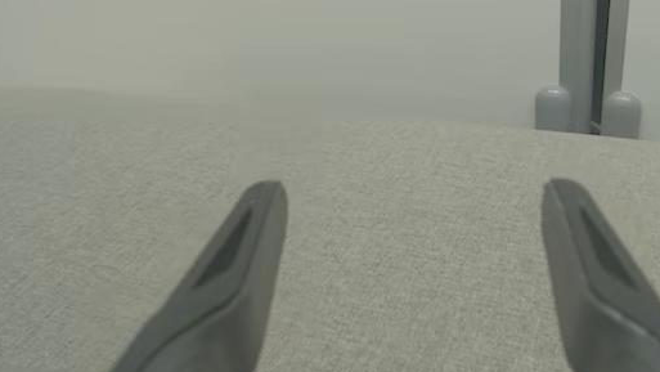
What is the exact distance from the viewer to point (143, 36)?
93.8 cm

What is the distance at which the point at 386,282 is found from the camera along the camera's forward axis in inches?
10.75

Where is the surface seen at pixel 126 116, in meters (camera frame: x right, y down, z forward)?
(-0.149, -0.052, 0.485)

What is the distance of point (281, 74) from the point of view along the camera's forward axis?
860mm

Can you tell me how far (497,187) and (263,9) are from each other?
0.563 meters

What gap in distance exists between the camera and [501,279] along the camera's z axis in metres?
0.263

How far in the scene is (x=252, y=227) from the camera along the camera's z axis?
0.095 m

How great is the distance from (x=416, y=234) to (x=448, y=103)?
49.4 centimetres

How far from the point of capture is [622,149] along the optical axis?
13.91 inches

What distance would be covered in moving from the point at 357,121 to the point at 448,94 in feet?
1.182

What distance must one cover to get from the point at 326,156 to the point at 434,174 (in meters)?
0.070

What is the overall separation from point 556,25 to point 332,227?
451 mm

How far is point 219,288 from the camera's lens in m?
0.084

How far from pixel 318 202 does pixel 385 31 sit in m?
0.460

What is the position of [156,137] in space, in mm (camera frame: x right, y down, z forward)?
(-117, -34, 446)

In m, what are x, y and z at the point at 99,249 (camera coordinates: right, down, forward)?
(-0.112, 0.030, 0.329)

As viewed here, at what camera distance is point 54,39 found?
1.031m

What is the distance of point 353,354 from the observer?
0.243 metres
